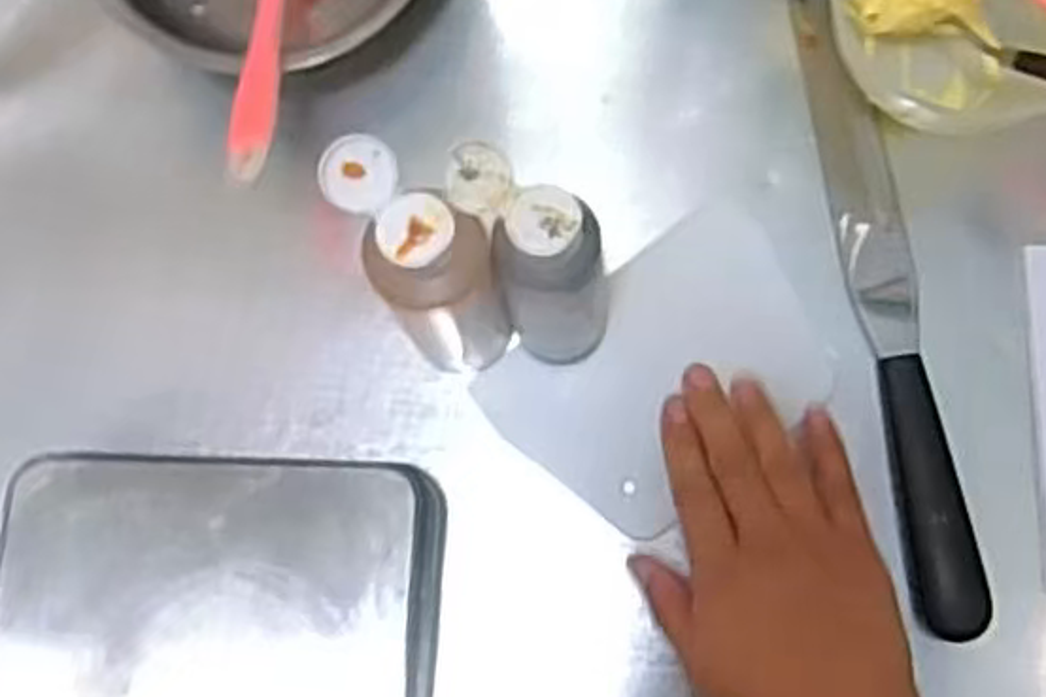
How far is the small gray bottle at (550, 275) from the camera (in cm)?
50.4
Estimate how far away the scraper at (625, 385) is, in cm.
55.9
